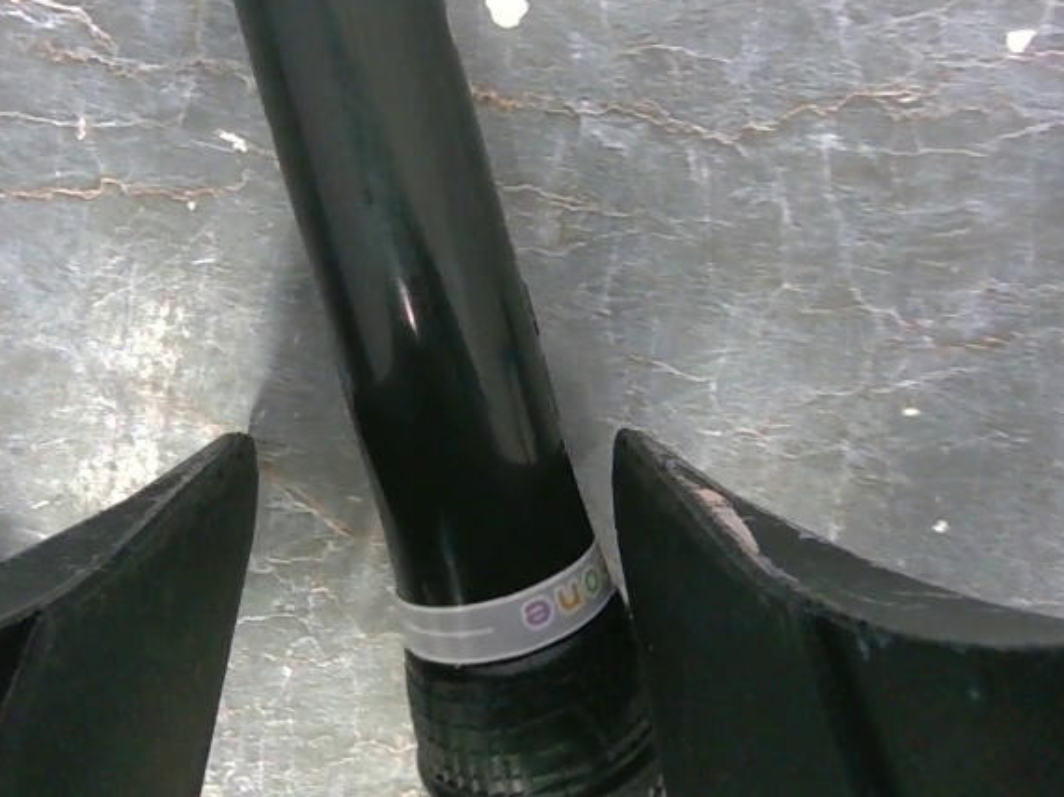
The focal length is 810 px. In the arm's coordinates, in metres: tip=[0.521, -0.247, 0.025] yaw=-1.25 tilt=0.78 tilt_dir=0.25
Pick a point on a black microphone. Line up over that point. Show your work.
Black microphone: pixel (524, 695)
Where the gripper would land: (430, 453)
Error right in the picture ≈ 0.012 m
Error up in the picture ≈ -0.028 m
Picture right, in the arm's axes = (cos(yaw), sin(yaw)) = (cos(-1.25), sin(-1.25)) = (0.315, -0.949)
Picture up, in the arm's axes = (-sin(yaw), cos(yaw)) = (0.949, 0.315)
Move = error right · picture right + error up · picture up = 0.012 · (0.315, -0.949) + (-0.028) · (0.949, 0.315) = (-0.023, -0.020) m
Goal = tip + move = (0.521, -0.247) + (-0.023, -0.020) = (0.498, -0.267) m
Distance to move = √((-0.023)² + (-0.020)²) = 0.030 m
Lined up already (within 0.02 m)? 0.030 ≥ 0.02, so no
